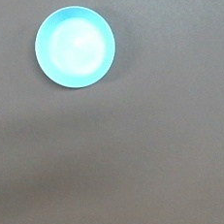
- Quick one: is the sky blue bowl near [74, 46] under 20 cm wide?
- yes
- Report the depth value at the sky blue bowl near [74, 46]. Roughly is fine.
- Roughly 60 cm.
